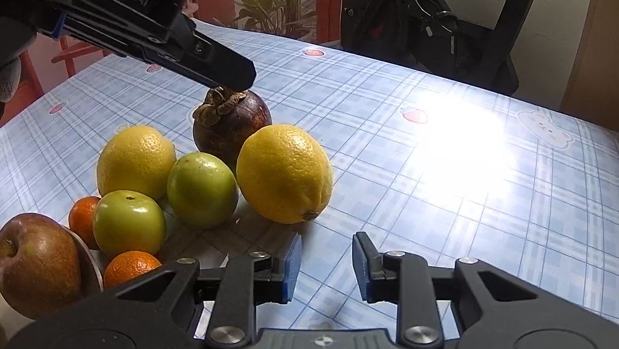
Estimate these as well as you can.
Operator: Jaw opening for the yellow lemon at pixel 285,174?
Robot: Roughly 5.8 cm.
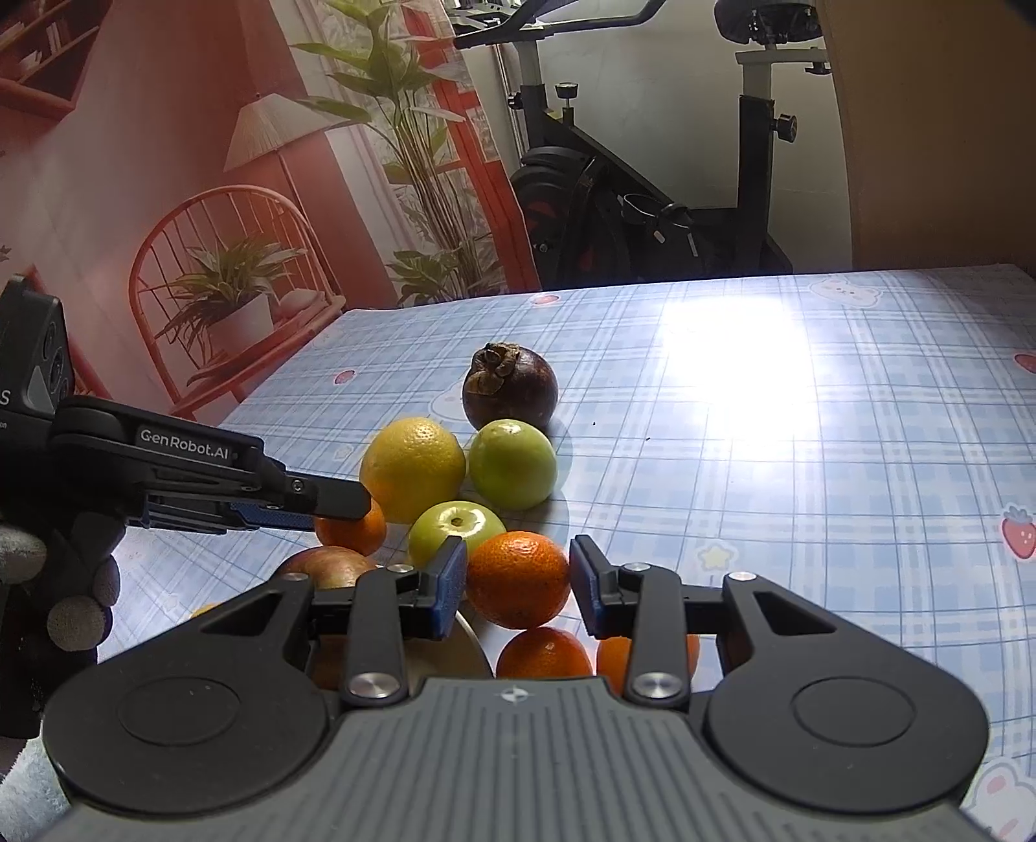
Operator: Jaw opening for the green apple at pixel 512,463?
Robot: Roughly 4.5 cm.
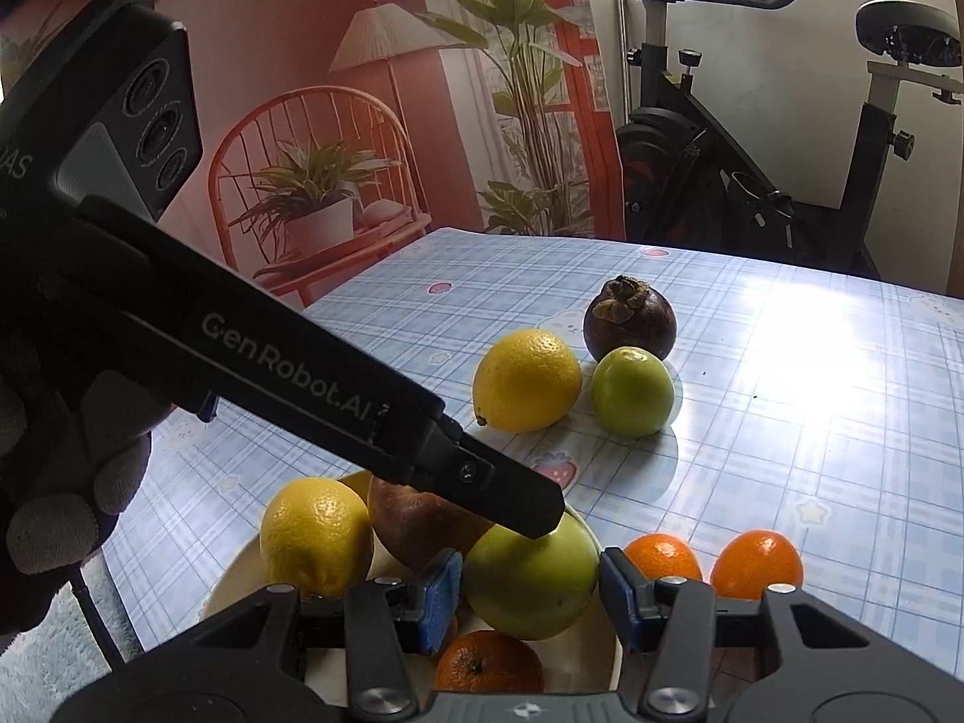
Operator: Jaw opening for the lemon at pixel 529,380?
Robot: Roughly 6.0 cm.
